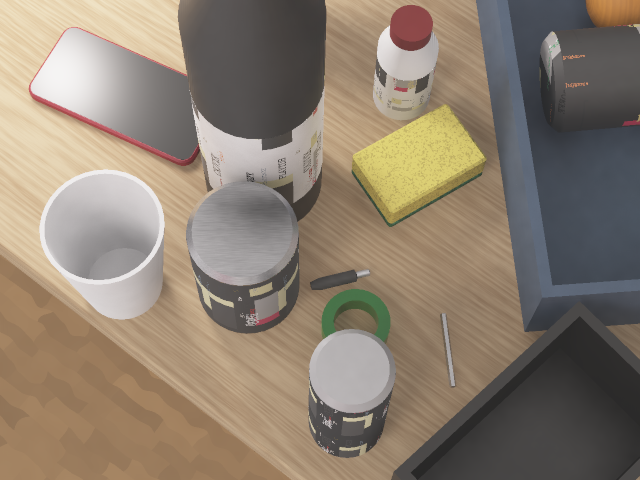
> How far away does the can at (245, 256) sit from the point where this was shot?
1) 46.7 centimetres
2) 82.9 centimetres
2
> is the sponge thinner than 9 centimetres across
1) No
2) Yes
2
> Measure the width of the can at (245, 256) from the image.
1) 7.1 centimetres
2) 10.9 centimetres
1
> Work out how far the driver bit is from the camera's viewpoint.
1) 91.7 centimetres
2) 43.3 centimetres
1
> Check the length of the sponge.
1) 29.0 centimetres
2) 8.9 centimetres
3) 16.0 centimetres
2
